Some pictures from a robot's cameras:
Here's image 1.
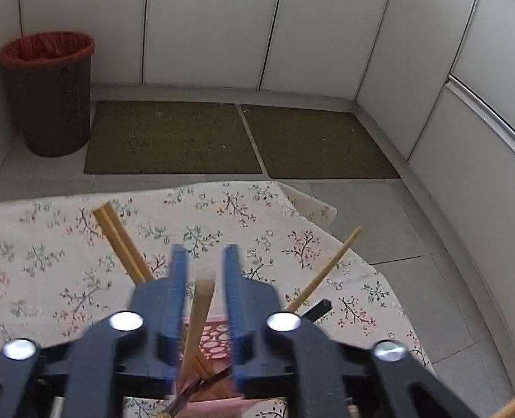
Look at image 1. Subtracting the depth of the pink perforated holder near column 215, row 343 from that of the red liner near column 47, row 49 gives 47.4 centimeters.
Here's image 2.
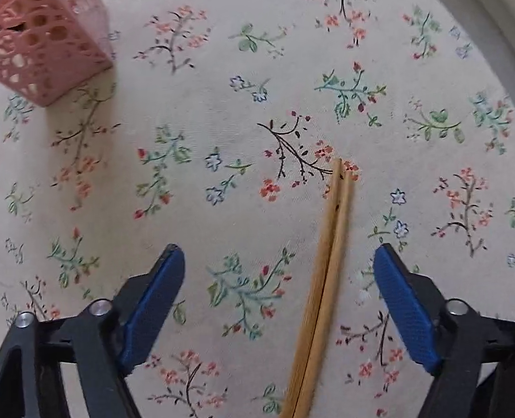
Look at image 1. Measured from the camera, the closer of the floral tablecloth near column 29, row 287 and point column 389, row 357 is point column 389, row 357.
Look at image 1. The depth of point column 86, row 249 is 38.0 centimeters.
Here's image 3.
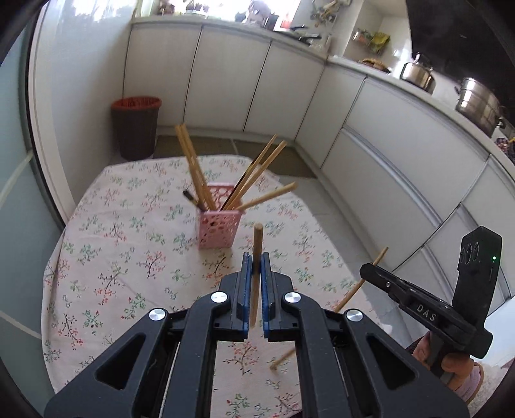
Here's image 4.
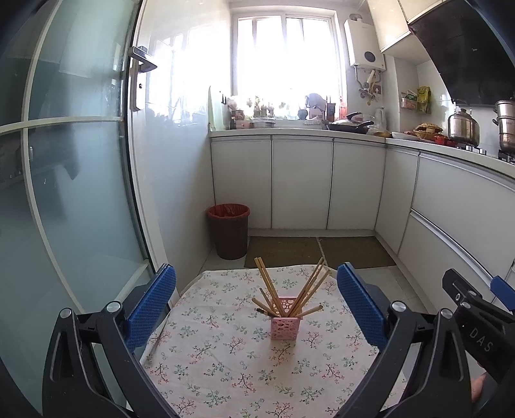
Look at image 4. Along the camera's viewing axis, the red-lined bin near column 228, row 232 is 114.1 centimeters out.
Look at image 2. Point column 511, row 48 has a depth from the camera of 41.6 centimeters.
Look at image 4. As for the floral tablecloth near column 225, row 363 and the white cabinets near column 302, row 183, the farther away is the white cabinets.
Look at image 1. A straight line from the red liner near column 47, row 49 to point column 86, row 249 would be 73.4 centimeters long.
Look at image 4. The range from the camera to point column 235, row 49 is 150.6 centimeters.
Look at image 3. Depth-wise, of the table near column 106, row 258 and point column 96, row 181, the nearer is the table near column 106, row 258.
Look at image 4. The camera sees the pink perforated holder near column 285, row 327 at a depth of 41.2 centimeters.
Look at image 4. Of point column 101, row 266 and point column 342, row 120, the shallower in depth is point column 101, row 266.
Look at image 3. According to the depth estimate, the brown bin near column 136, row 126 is 74.9 centimeters from the camera.
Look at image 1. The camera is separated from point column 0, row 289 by 31.2 centimeters.
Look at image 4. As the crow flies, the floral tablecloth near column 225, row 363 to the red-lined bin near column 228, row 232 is 81.9 centimeters.
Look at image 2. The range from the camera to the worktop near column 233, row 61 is 15.8 centimeters.
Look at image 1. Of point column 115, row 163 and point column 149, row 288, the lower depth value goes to point column 149, row 288.
